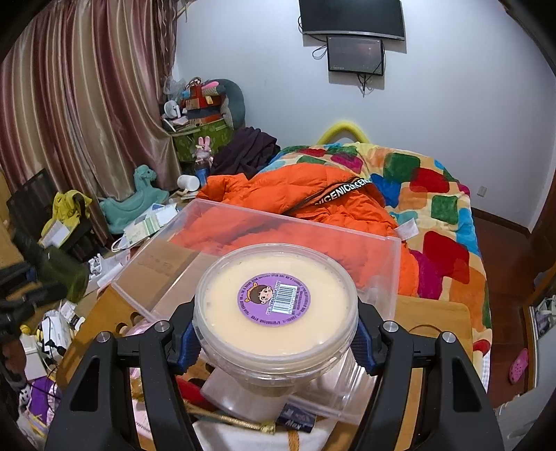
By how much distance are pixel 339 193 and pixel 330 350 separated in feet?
1.06

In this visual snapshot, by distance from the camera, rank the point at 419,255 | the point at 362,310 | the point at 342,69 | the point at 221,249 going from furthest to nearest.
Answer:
the point at 342,69 > the point at 419,255 > the point at 221,249 > the point at 362,310

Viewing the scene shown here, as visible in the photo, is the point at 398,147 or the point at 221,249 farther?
the point at 398,147

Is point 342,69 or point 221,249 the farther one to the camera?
point 342,69

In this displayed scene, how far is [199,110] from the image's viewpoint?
4.798ft

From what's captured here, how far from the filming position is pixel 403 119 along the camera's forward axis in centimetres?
120.4

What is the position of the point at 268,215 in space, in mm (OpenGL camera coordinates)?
(-6, 17, -229)

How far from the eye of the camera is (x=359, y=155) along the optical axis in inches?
33.54

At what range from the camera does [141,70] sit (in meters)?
1.17

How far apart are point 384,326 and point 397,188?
74.7 centimetres

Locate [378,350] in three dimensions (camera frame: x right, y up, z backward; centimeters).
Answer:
(3.9, -4.5, -6.4)

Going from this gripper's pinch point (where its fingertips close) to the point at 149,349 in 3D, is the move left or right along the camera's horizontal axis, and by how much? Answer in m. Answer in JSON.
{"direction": "left", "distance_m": 0.045}

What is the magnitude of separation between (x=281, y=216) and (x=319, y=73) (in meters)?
1.58

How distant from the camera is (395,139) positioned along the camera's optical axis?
52.46 inches

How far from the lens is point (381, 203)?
0.49 meters

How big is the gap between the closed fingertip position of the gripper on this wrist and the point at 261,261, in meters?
0.04

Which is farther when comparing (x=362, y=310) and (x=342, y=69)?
(x=342, y=69)

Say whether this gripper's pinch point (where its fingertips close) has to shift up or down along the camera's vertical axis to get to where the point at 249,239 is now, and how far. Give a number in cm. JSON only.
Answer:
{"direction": "up", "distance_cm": 2.6}

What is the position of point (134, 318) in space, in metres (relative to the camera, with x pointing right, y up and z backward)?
(-0.183, -0.115, -0.221)

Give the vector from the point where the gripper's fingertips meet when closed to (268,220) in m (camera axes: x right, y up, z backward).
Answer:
(-0.007, 0.048, -0.103)

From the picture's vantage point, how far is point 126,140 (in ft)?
4.58

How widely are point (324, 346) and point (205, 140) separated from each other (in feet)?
4.01

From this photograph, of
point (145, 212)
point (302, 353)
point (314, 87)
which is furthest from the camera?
point (314, 87)

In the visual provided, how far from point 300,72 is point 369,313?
5.714 feet

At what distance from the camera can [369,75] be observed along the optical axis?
1.10m

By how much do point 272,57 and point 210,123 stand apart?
0.74m

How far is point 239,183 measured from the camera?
46.2 centimetres
